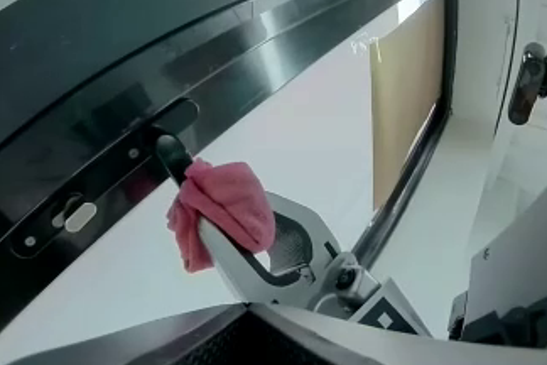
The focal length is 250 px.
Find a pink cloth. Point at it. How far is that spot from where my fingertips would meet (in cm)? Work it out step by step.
Where the fingertips would meet: pixel (269, 285), depth ≈ 11.0 cm
Pink cloth: pixel (228, 195), depth ≈ 18.3 cm
Forward = object depth − fingertip depth = 18.3 − 11.0 = 7.3 cm
Right of the fingertips ≈ -2.5 cm
Down from the fingertips ≈ -3.4 cm
Distance = √(forward² + right² + down²) = √(7.3² + (-2.5)² + (-3.4)²) = 8.4 cm
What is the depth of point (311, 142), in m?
0.438
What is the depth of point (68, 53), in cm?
13.0
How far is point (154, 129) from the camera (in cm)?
20.1
